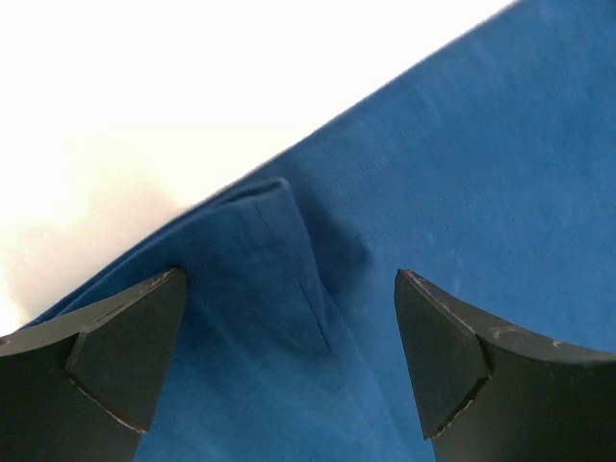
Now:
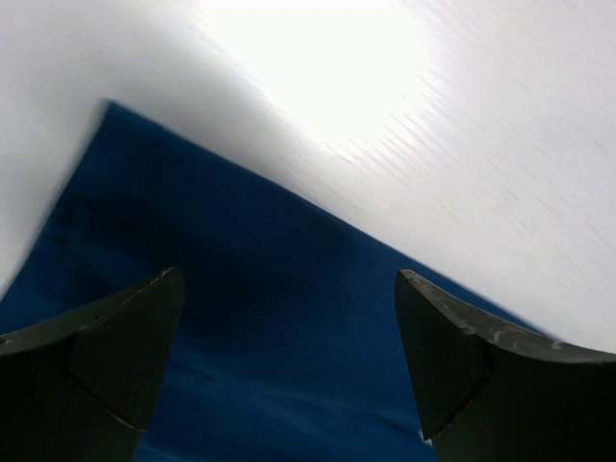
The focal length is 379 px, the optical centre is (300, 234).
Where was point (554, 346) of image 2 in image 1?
on the gripper
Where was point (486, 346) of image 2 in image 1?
on the gripper
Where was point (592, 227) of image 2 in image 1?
out of view
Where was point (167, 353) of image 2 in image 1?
on the gripper
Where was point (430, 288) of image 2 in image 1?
on the gripper
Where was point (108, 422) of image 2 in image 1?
on the gripper
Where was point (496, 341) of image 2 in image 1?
on the gripper
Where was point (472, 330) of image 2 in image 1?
on the gripper
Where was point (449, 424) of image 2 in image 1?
on the gripper
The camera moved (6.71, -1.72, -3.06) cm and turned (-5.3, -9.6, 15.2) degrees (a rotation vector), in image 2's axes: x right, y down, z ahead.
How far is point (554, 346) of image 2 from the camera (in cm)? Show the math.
Match in image 1: it moves with the camera, so can't triangulate
Depth ≈ 7.4 cm
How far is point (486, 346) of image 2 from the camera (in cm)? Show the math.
Match in image 1: it moves with the camera, so can't triangulate
Depth ≈ 7.5 cm
